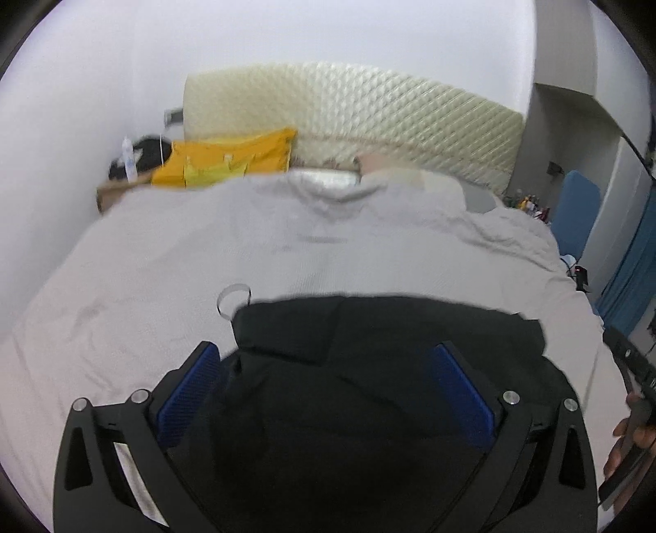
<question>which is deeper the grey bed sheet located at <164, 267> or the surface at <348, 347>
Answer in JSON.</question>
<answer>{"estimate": "grey bed sheet located at <164, 267>"}</answer>
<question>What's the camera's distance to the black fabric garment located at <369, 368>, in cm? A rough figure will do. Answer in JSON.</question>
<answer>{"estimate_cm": 19}</answer>
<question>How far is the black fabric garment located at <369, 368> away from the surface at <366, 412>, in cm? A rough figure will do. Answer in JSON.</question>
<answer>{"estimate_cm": 4}</answer>
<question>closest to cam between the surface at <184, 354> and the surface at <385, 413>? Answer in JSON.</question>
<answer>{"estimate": "surface at <385, 413>"}</answer>
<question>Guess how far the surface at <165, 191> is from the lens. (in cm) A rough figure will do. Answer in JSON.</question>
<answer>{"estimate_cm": 72}</answer>
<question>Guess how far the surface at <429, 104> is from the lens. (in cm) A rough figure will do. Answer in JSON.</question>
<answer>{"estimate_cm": 87}</answer>
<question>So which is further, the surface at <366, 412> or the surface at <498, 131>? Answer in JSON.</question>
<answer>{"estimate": "surface at <498, 131>"}</answer>
